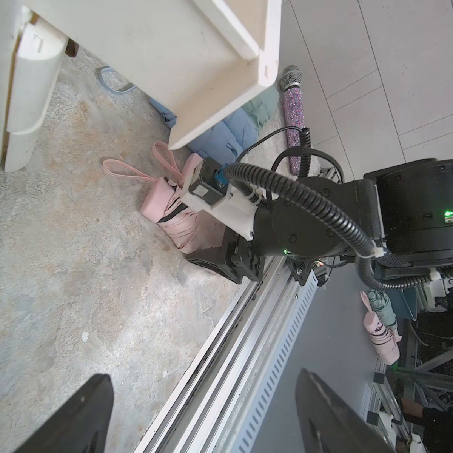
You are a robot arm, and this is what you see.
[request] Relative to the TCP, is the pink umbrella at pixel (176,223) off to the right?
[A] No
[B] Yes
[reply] A
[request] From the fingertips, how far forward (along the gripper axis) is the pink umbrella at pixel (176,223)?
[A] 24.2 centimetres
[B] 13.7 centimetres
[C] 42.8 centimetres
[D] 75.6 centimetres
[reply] A
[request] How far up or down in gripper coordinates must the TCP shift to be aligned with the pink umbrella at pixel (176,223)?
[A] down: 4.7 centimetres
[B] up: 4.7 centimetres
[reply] A
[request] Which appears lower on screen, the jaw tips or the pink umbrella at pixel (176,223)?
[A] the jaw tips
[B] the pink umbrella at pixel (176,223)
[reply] A
